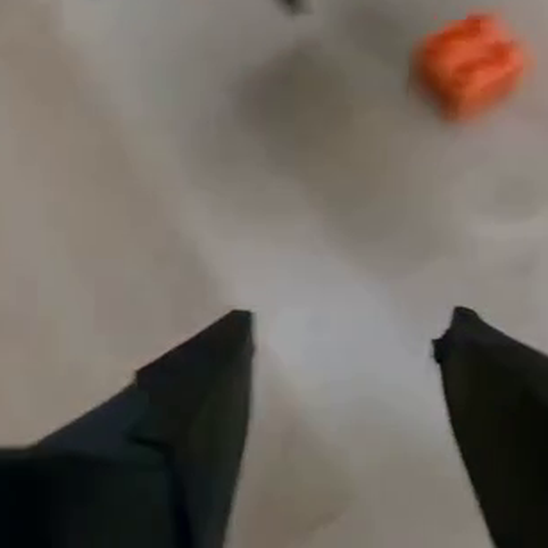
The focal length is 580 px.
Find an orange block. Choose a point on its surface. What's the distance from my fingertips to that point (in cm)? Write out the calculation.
Where the fingertips would meet: at (352, 329), depth ≈ 10.9 cm
Orange block: at (470, 59), depth ≈ 23.1 cm
Forward = object depth - fingertip depth = 23.1 - 10.9 = 12.2 cm
Right of the fingertips ≈ 5.9 cm
Down from the fingertips ≈ -8.6 cm
Straight-line distance = √(forward² + right² + down²) = √(12.2² + 5.9² + (-8.6)²) = 16.1 cm
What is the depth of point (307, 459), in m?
0.20
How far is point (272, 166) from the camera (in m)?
0.24
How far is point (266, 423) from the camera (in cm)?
20.7
